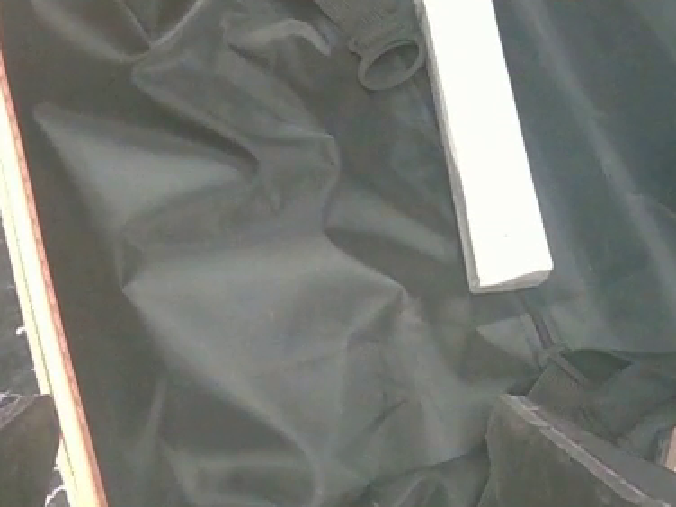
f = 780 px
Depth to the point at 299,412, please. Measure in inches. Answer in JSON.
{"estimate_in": 13.6}
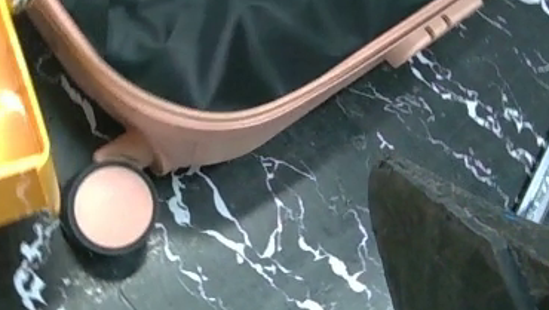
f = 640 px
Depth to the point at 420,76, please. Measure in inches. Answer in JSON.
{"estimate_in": 20.3}
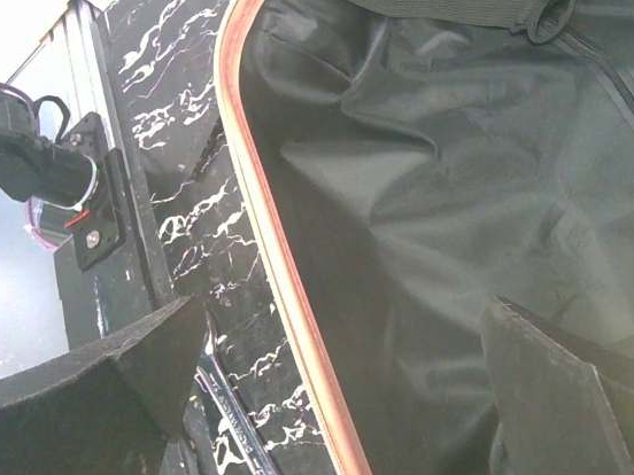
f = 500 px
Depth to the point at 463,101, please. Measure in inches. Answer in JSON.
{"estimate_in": 12.9}
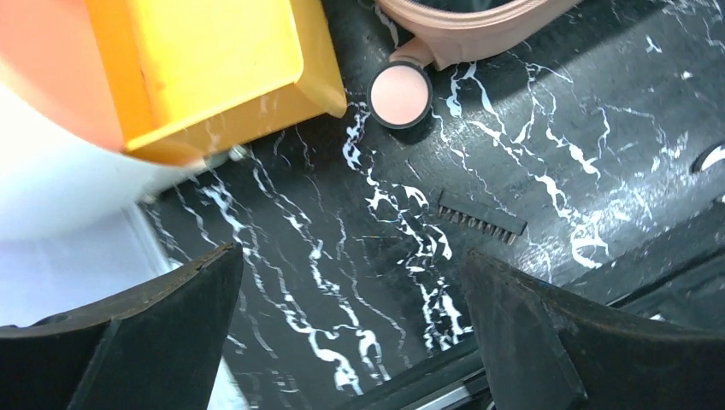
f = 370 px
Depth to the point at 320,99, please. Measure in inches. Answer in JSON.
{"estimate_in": 9.0}
